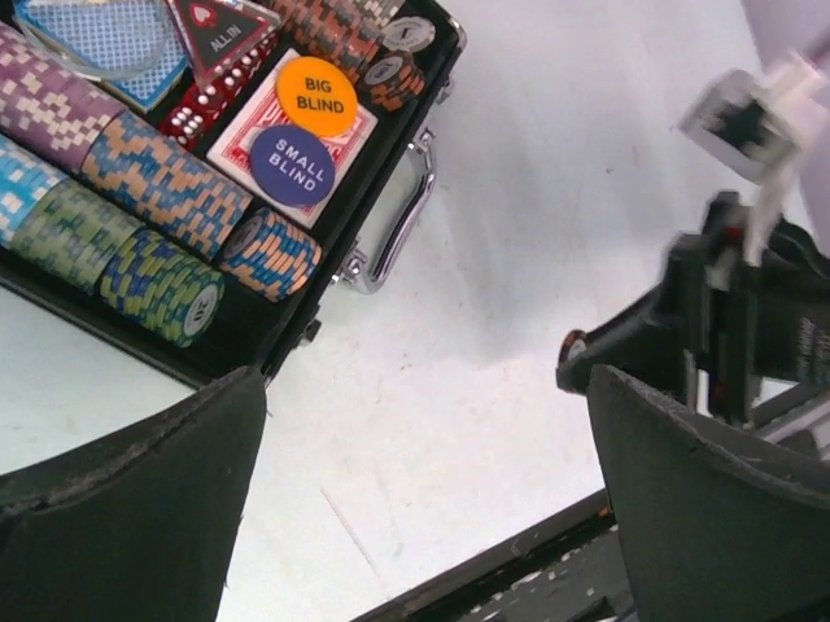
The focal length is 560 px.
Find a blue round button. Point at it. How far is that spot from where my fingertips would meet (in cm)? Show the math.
Where the fingertips would meet: pixel (425, 379), depth: about 14.9 cm
Blue round button: pixel (288, 154), depth: about 30.5 cm
Forward = object depth - fingertip depth = 30.5 - 14.9 = 15.6 cm
Right of the fingertips: about -7.7 cm
Down from the fingertips: about -10.5 cm
Straight-line distance = sqrt(forward^2 + right^2 + down^2) = sqrt(15.6^2 + (-7.7)^2 + (-10.5)^2) = 20.3 cm
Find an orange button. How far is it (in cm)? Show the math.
Location: (315, 91)
Edges: (285, 65), (348, 128)
Size in pixels = sqrt((348 - 285)^2 + (128 - 65)^2) = 89 px
Actual size: about 4.9 cm
Distance = focal length * actual size / size in pixels = 560 * 4.9 / 89 = 30.8 cm
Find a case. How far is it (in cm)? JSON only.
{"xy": [257, 329], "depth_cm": 27.9}
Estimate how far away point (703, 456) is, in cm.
8.7
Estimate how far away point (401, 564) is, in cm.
32.6
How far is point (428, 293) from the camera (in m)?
0.37
